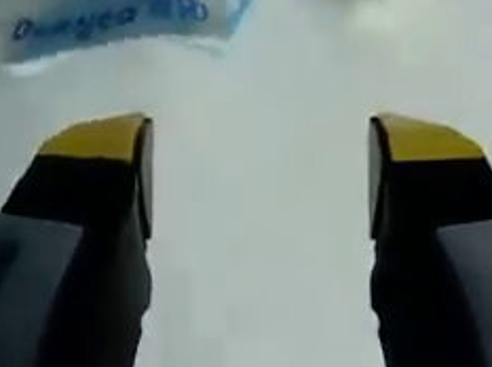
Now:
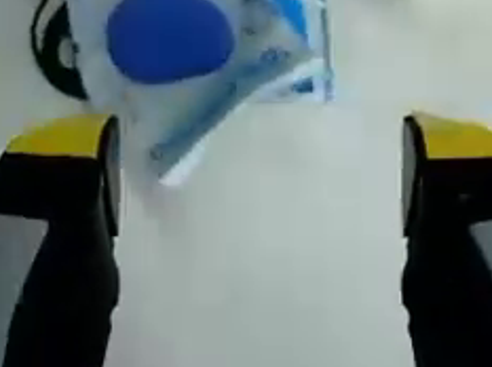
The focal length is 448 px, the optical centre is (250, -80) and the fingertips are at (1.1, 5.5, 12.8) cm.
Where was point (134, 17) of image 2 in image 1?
out of view
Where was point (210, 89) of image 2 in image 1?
out of view
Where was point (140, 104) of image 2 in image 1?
out of view
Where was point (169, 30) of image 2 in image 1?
out of view
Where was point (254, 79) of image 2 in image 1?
[158, 21]
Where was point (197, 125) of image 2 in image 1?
[76, 27]
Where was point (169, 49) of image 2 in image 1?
out of view
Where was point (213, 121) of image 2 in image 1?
[94, 37]
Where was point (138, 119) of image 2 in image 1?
out of view
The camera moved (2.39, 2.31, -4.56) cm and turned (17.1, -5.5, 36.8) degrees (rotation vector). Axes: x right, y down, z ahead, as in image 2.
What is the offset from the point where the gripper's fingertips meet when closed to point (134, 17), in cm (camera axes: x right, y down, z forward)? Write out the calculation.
Same point in image 1: out of view, so can't triangulate
Depth by eye ≈ 29.1 cm
Right of the camera ≈ -7.9 cm
Down from the camera ≈ 6.6 cm
From the fingertips = (right, down, depth) − fingertips = (-7.9, 6.6, 29.1) − (1.1, 5.5, 12.8) = (-9.0, 1.1, 16.3) cm
Would closing now pinch that exact spot? no
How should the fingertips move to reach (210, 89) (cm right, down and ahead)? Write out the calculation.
Same point in image 1: out of view, so can't triangulate
Depth by eye ≈ 22.6 cm
Right of the camera ≈ -2.2 cm
Down from the camera ≈ 9.0 cm
From the fingertips = (right, down, depth) − fingertips = (-2.2, 9.0, 22.6) − (1.1, 5.5, 12.8) = (-3.3, 3.5, 9.8) cm
Would closing now pinch that exact spot? no
